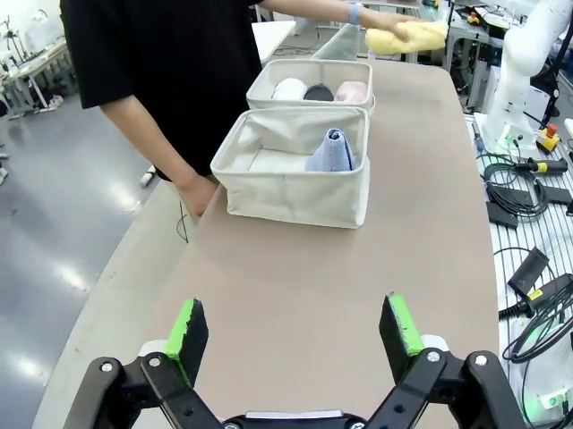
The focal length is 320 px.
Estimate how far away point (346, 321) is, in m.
0.49
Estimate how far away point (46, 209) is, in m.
2.15
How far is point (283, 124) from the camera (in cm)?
70.0
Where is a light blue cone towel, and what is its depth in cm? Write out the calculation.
Pixel: (333, 155)
Endpoints: (329, 130), (329, 171)
Apparent span = 171 - 130 = 41 px
Real span ≈ 6.7 cm
Distance = focal length × real span / apparent span = 320 × 6.7 / 41 = 52.3 cm
